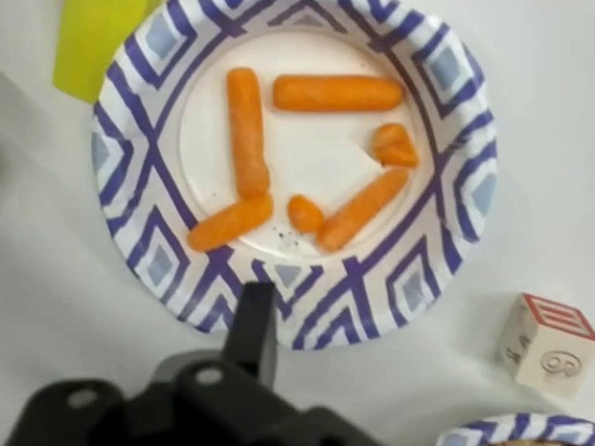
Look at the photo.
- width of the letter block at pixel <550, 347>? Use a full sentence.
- A gripper closing on the letter block at pixel <550, 347> needs an opening of about 39 mm.
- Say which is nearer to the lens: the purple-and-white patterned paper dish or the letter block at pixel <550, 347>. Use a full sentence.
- Out of the purple-and-white patterned paper dish and the letter block at pixel <550, 347>, closest to the camera is the purple-and-white patterned paper dish.
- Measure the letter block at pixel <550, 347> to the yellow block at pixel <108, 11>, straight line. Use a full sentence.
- The vector from the letter block at pixel <550, 347> to the yellow block at pixel <108, 11> has a length of 221 mm.
